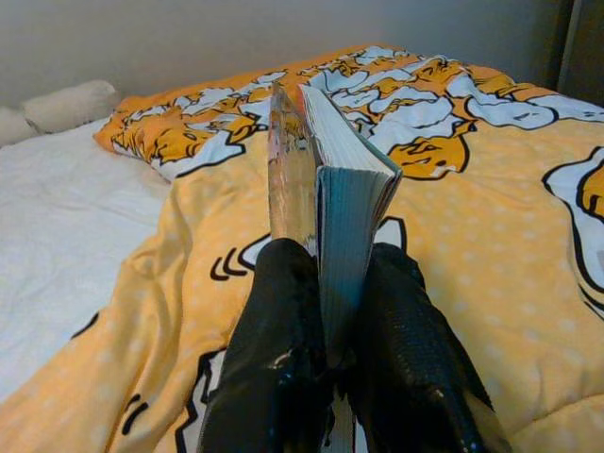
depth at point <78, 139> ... 1065 millimetres
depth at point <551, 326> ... 279 millimetres
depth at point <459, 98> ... 657 millimetres
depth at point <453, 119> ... 597 millimetres
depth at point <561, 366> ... 259 millimetres
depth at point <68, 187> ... 764 millimetres
